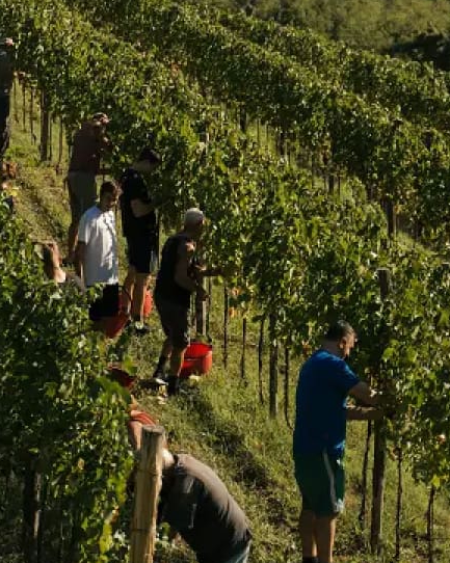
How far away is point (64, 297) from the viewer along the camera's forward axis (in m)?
8.39

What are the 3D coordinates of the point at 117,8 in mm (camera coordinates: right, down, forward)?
(-2536, -6440, 30487)

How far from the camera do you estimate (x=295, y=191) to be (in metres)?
14.1

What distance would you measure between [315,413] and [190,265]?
2530mm

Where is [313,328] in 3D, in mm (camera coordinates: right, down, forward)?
(736, 388, 10987)

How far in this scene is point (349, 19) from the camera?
53.4 meters

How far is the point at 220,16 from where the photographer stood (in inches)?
1382

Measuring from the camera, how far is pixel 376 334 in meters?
9.64

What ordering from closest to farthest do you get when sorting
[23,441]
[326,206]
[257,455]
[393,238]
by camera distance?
[23,441] → [257,455] → [326,206] → [393,238]

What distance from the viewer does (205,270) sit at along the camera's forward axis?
424 inches

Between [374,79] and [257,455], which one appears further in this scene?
[374,79]

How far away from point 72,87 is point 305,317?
771 cm

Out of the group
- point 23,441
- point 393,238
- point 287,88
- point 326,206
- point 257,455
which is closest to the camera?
point 23,441

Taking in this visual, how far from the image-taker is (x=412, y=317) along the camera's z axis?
31.7 feet

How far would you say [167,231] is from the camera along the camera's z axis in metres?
15.8

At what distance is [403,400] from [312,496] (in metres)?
1.35

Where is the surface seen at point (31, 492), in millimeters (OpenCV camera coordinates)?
(-1163, 1263, 8036)

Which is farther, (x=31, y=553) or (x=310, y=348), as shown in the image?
(x=310, y=348)

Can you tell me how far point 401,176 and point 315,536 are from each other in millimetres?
11057

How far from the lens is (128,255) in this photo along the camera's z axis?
12107 millimetres

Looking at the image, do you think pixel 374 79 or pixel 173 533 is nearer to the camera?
pixel 173 533

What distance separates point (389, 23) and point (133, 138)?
127 feet

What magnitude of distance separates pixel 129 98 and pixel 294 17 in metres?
39.9
